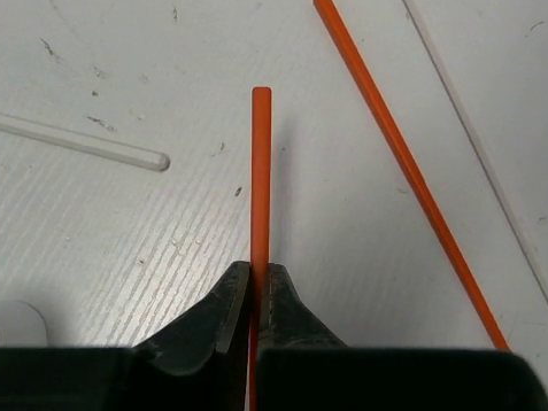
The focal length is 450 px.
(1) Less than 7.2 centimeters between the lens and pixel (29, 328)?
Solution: no
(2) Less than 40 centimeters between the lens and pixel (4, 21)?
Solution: yes
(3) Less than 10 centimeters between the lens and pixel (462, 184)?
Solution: no
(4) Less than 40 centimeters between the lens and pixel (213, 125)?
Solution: yes
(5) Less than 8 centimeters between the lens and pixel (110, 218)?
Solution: no
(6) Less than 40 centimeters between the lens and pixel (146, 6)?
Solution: yes
